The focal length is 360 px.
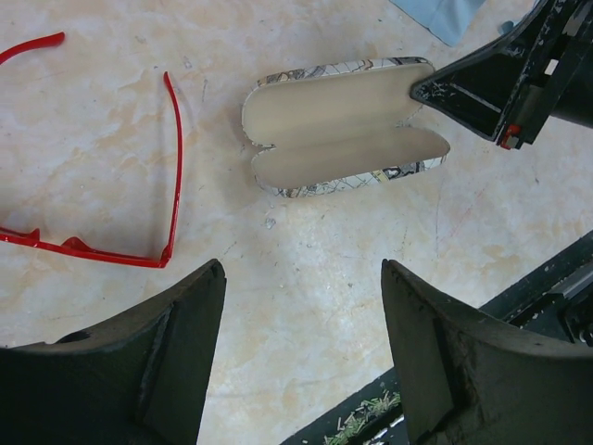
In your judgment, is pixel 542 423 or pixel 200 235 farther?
pixel 200 235

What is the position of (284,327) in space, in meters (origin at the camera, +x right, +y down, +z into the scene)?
(-0.013, 0.086, 0.297)

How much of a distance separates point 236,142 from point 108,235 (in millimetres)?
121

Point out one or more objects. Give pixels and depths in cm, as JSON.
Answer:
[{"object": "open case", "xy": [343, 125], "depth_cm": 30.6}]

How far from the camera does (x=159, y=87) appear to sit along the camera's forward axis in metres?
0.283

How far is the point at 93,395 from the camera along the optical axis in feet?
0.192

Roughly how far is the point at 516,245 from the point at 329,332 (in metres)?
0.234

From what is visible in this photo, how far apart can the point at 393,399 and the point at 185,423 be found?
288mm

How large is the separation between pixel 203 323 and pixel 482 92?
0.827 ft

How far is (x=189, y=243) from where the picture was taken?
27.9cm

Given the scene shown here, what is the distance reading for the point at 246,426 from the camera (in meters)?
0.280

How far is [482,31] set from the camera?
402 mm

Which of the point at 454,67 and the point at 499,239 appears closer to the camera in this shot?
the point at 454,67

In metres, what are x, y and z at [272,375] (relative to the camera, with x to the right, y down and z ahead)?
(-0.023, 0.123, 0.290)

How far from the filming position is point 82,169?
260 millimetres

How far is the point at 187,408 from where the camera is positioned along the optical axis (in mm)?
103

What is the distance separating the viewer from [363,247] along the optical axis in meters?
0.328

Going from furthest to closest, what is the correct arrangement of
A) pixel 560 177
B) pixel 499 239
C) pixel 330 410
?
pixel 560 177 > pixel 499 239 > pixel 330 410
